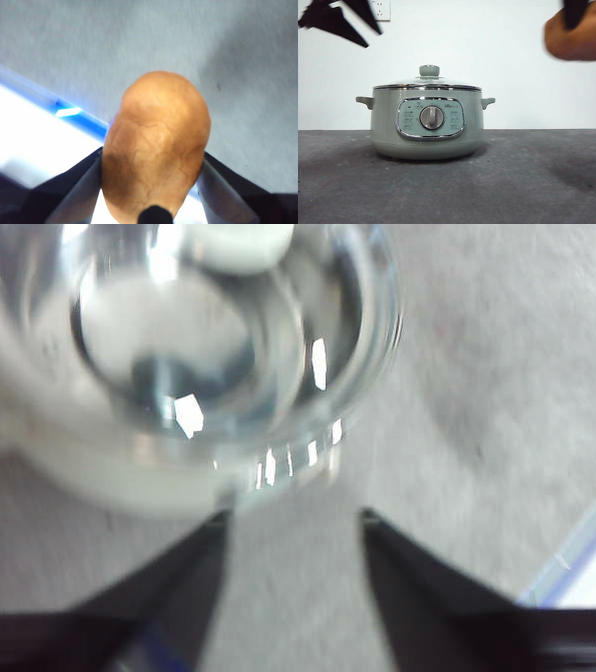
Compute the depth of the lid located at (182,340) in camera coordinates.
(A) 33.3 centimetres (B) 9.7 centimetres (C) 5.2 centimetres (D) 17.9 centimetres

A

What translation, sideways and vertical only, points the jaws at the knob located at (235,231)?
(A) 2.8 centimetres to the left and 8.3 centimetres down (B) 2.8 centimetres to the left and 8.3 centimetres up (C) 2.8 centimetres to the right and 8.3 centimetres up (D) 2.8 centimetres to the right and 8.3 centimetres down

B

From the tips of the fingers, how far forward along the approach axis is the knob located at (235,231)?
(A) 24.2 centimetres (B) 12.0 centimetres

B

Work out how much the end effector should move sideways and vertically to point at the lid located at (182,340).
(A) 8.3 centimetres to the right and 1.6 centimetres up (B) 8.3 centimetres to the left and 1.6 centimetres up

B

